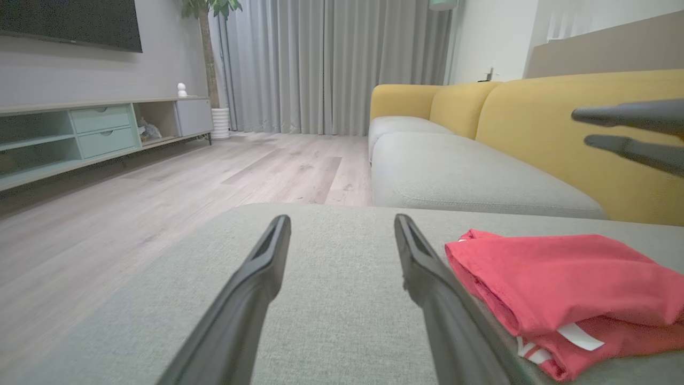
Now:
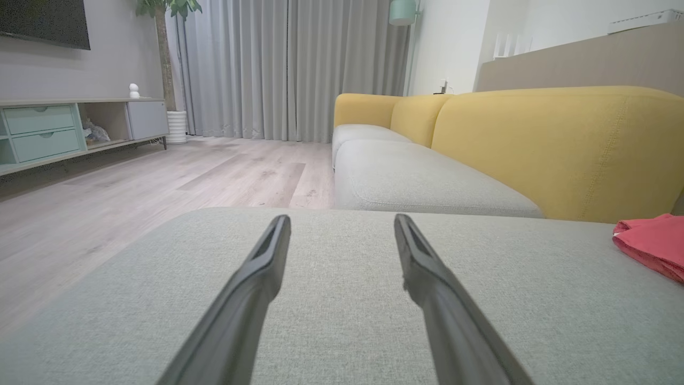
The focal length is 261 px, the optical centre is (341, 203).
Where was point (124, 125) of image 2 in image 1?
[174, 122]
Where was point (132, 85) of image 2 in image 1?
[180, 85]
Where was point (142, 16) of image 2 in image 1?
[187, 18]
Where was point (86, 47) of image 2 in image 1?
[139, 50]
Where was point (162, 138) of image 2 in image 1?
[207, 134]
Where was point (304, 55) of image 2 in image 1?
[340, 47]
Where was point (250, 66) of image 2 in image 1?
[287, 61]
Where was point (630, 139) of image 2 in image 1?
out of view
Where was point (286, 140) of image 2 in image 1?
[322, 134]
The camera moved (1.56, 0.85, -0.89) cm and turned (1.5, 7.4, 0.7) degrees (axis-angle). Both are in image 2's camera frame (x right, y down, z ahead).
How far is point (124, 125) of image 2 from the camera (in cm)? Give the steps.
Same point in image 1: (174, 122)
Lens distortion: small
Without the rotation = (174, 122) rotated by (-1.5, -7.4, -0.7) degrees = (123, 124)
Parallax in x = 123 - 124 = -1 px, too small to triangulate
Depth ~ 209.6 cm
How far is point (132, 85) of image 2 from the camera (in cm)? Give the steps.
Same point in image 1: (180, 85)
Lens distortion: too large to triangulate
Depth ~ 233.1 cm
